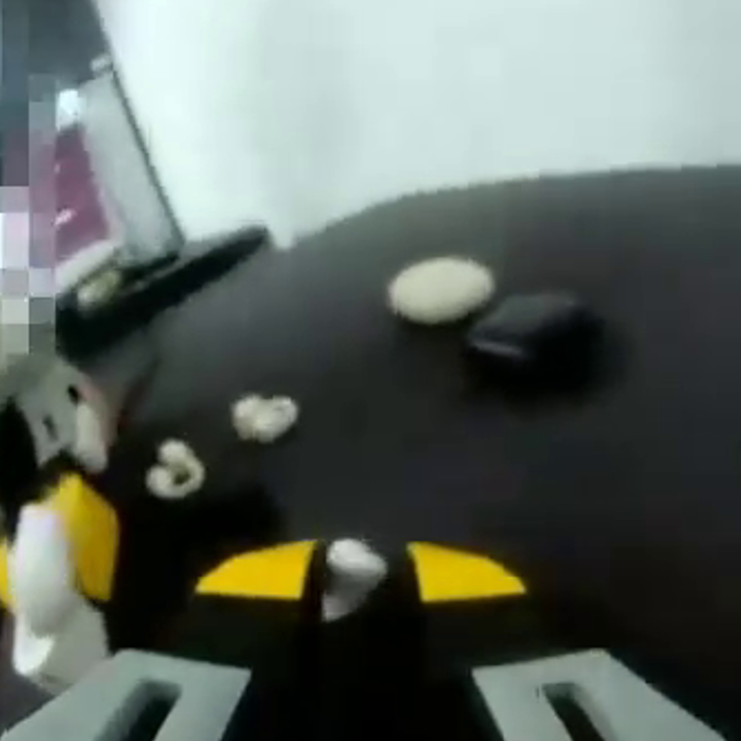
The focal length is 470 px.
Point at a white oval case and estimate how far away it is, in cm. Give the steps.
Location: (438, 291)
Opposite edges: (387, 299), (494, 281)
Span in the image = sqrt((494 - 387)^2 + (299 - 281)^2) = 109 px
Physical span: about 6.3 cm
Distance = focal length * physical span / span in the image = 470 * 6.3 / 109 = 27.2 cm
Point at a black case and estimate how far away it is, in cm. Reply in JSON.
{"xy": [533, 329], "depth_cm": 17.5}
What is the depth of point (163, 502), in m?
0.194
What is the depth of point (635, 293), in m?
0.204
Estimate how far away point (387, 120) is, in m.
0.742
